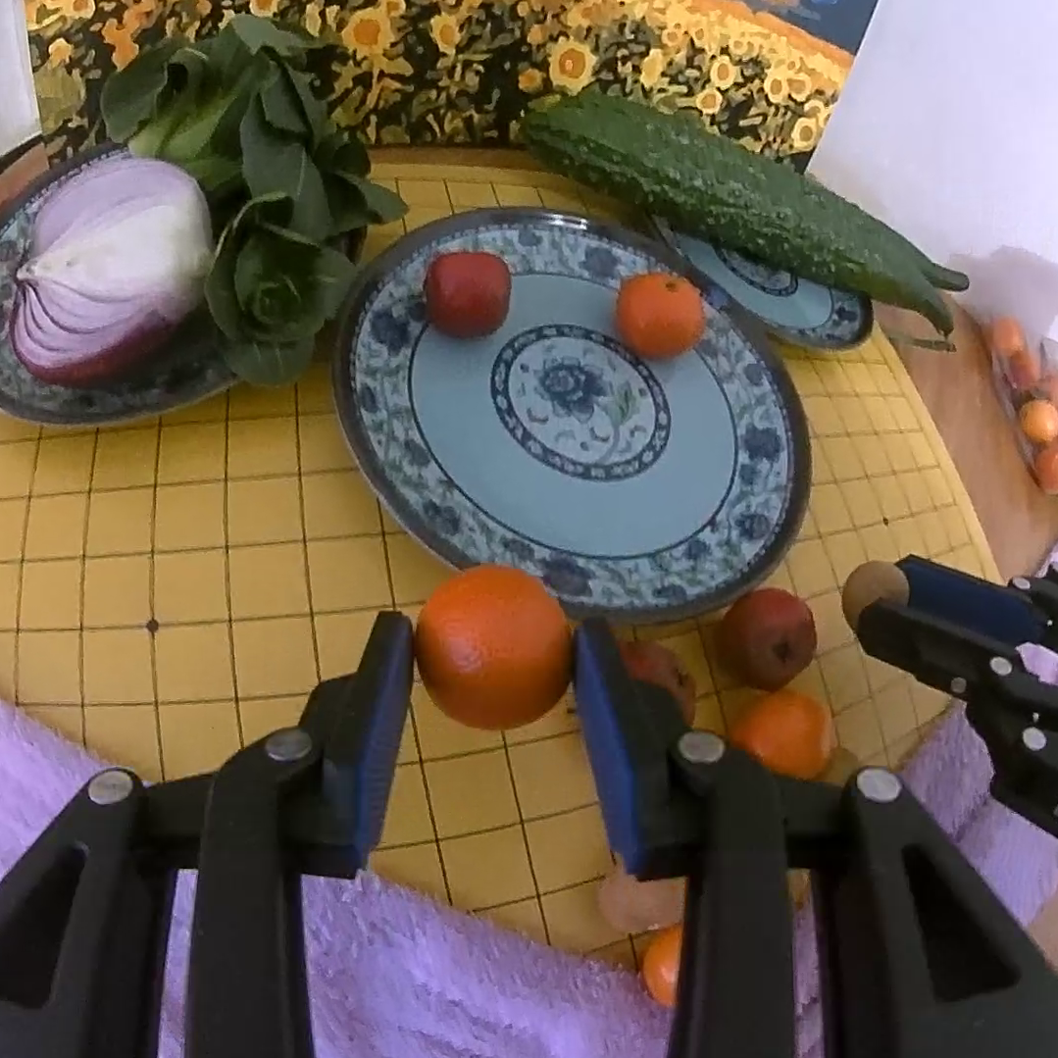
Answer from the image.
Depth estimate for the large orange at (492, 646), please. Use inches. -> 4.3in
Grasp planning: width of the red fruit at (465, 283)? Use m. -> 0.029m
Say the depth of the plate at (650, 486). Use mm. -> 198mm
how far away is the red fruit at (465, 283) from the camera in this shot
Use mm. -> 190mm
